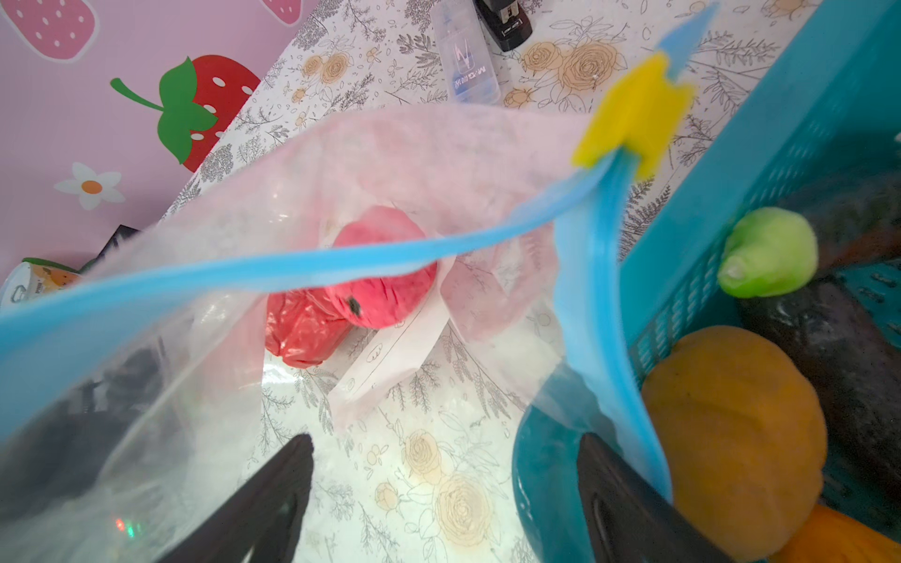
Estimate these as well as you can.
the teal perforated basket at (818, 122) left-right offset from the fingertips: right: 13.3 centimetres
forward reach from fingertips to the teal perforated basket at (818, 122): 5.9 centimetres
